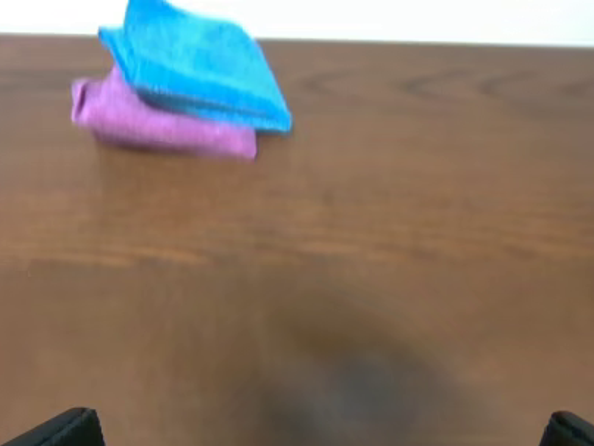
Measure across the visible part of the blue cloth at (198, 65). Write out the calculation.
Real span ≈ 16.3 cm
Edges: (98, 34), (278, 90)
Span in pixels = √((278 - 98)² + (90 - 34)²) = 189 px
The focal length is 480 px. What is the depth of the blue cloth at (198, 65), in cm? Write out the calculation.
Depth = focal length × real span / span in pixels = 480 × 16.3 / 189 = 41.4 cm
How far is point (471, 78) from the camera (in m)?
0.56
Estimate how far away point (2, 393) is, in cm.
30.3
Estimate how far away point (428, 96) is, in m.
0.54
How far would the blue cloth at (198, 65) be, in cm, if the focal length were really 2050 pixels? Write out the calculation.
Depth = focal length × real span / span in pixels = 2050 × 16.3 / 189 = 176.8 cm
